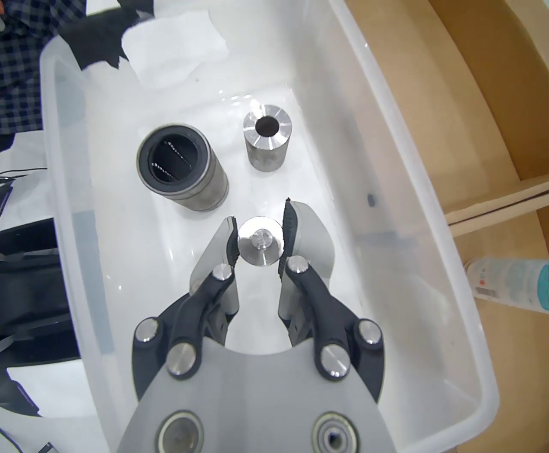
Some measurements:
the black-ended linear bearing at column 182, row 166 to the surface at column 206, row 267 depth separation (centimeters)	8
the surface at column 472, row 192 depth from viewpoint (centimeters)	20
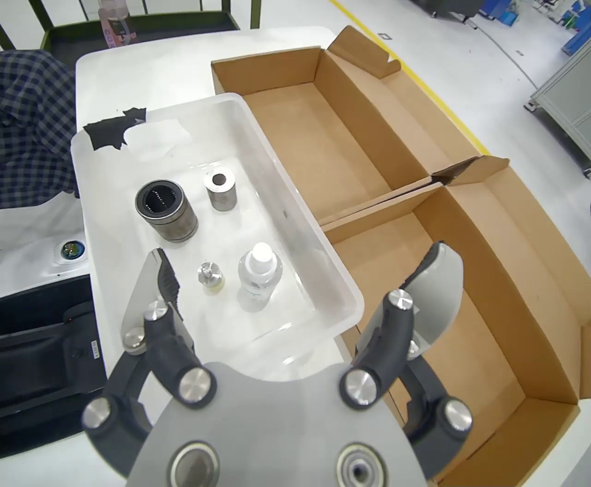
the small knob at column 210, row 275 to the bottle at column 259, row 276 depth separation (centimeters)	6
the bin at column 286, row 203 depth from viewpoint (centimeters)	25
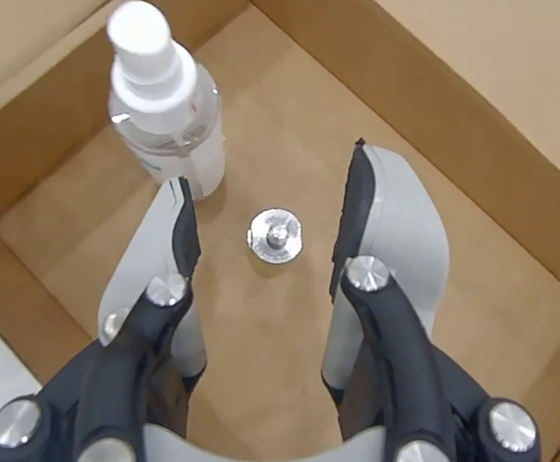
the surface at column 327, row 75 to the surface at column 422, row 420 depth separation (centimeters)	18
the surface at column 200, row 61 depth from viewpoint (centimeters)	25
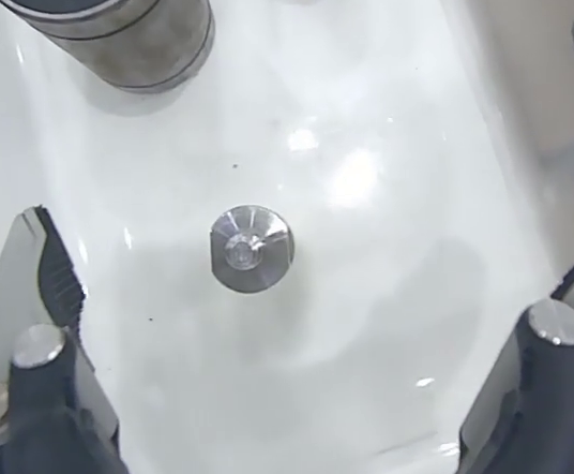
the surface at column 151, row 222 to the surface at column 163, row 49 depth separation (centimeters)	4
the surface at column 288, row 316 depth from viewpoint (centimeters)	19
